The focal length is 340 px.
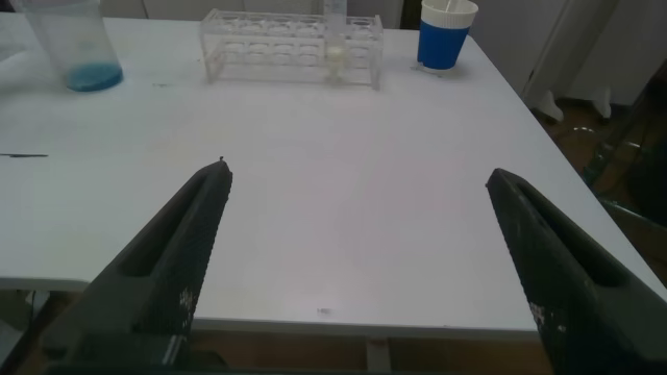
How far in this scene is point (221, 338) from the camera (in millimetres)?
246

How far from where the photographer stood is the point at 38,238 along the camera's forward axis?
0.27 metres

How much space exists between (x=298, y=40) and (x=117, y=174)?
281mm

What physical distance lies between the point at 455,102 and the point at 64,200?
0.45 m

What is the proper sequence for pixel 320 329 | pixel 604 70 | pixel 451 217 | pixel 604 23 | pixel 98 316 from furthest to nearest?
pixel 604 70, pixel 604 23, pixel 451 217, pixel 320 329, pixel 98 316

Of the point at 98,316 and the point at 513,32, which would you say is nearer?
the point at 98,316

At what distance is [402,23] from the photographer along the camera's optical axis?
1209 mm

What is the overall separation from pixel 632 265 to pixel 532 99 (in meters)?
1.63

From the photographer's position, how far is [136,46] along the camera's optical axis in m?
0.55

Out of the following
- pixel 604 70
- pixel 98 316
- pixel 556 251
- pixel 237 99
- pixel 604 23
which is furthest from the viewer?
pixel 604 70

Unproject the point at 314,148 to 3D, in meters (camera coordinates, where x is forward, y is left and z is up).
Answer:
(0.371, 0.018, 0.047)

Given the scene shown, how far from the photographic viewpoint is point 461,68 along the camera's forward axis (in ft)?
1.74

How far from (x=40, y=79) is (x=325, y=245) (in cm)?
48.1

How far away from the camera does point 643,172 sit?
4.139 ft

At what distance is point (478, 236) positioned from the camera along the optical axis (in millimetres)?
289

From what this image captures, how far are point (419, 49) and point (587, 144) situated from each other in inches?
59.16

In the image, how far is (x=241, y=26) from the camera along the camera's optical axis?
458 mm

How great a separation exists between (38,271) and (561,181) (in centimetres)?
47.1

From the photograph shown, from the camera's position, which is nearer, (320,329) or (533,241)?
(533,241)

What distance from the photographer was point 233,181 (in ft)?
1.08

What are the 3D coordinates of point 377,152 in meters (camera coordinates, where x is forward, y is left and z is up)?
(0.368, -0.051, 0.042)

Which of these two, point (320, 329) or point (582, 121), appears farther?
point (582, 121)

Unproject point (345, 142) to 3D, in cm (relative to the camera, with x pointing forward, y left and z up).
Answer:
(38.0, -1.6, 5.5)
